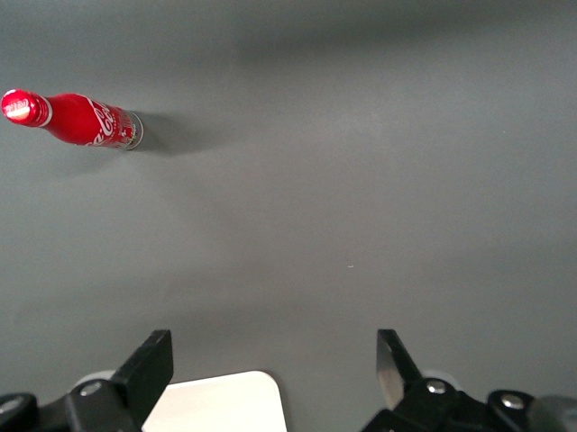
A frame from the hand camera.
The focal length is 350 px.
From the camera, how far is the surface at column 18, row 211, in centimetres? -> 47.2 cm
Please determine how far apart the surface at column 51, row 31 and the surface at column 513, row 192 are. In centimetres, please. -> 65.9 cm
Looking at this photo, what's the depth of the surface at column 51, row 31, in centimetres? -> 44.4 cm
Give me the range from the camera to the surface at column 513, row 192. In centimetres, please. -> 49.1 cm
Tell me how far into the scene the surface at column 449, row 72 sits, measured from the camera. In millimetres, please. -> 466 mm
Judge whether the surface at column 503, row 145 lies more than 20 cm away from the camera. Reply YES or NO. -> YES
